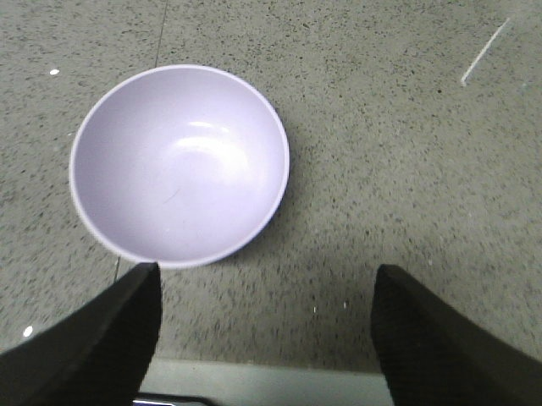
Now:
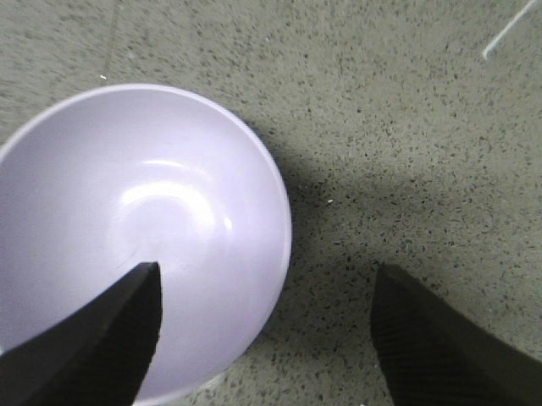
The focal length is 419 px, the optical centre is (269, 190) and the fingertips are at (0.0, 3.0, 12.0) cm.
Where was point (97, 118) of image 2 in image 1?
[157, 89]
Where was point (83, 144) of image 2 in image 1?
[145, 108]
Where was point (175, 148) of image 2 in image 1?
[210, 113]
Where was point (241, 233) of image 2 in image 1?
[254, 173]
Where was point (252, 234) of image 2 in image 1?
[261, 173]
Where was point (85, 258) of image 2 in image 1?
[144, 187]
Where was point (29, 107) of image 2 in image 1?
[100, 92]
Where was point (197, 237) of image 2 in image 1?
[223, 175]
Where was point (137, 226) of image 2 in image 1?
[181, 167]
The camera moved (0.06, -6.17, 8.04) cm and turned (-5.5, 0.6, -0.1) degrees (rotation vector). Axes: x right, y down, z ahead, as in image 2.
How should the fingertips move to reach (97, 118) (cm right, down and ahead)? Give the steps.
Match in image 1: (157, 89)
Lens distortion: small
Without the rotation = (157, 89) rotated by (5.5, -0.6, 0.1) degrees = (149, 45)
Disparity in y = 45 - 118 = -73 px
Pixels from centre = 45 - 190 = -145 px
Depth = (focal length * move down - pixels from centre * move ahead) / disparity = (419 * (-6.17) - (-145) * 8.04) / (-73) = (-2585.23 - (-1165.8)) / (-73) = -1419.43 / (-73) = 19.4 cm
Right of the camera = (x - centre x) * depth / focal length = (97 - 269) * 19.4 / 419 = -8.0 cm
Down from the camera = (y - centre y) * depth / focal length = (118 - 190) * 19.4 / 419 = -3.3 cm
From the fingertips = (right, down, depth) - fingertips = (-8.0, -3.3, 19.4) - (0.0, 3.0, 12.0) = (-8.0, -6.3, 7.4) cm
If I closed now, would that point be between the fingertips? no
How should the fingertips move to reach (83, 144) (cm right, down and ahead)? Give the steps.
Match in image 1: (145, 108)
Lens distortion: small
Without the rotation = (145, 108) rotated by (5.5, -0.6, 0.1) degrees = (137, 65)
Disparity in y = 65 - 144 = -79 px
Pixels from centre = 65 - 190 = -125 px
Depth = (focal length * move down - pixels from centre * move ahead) / disparity = (419 * (-6.17) - (-125) * 8.04) / (-79) = (-2585.23 - (-1005)) / (-79) = -1580.23 / (-79) = 20.0 cm
Right of the camera = (x - centre x) * depth / focal length = (83 - 269) * 20.0 / 419 = -8.9 cm
Down from the camera = (y - centre y) * depth / focal length = (144 - 190) * 20.0 / 419 = -2.2 cm
From the fingertips = (right, down, depth) - fingertips = (-8.9, -2.2, 20.0) - (0.0, 3.0, 12.0) = (-8.9, -5.2, 8.0) cm
If I closed now, would that point be between the fingertips? no
